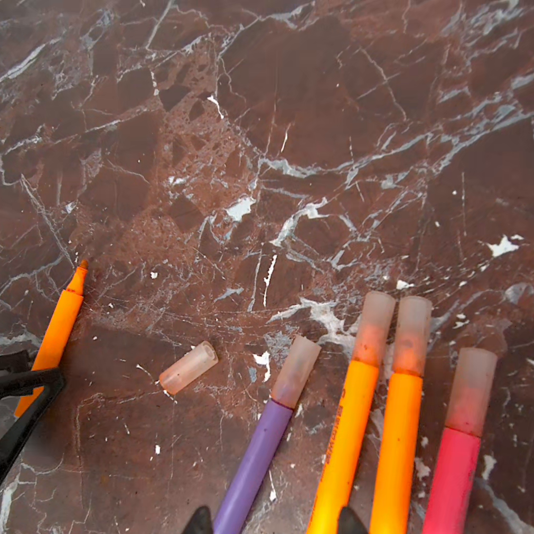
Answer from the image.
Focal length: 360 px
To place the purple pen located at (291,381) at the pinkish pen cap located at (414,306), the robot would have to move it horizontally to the right in the image.
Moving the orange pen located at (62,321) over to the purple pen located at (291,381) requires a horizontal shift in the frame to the right.
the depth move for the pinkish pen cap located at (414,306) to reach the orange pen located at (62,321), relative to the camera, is farther
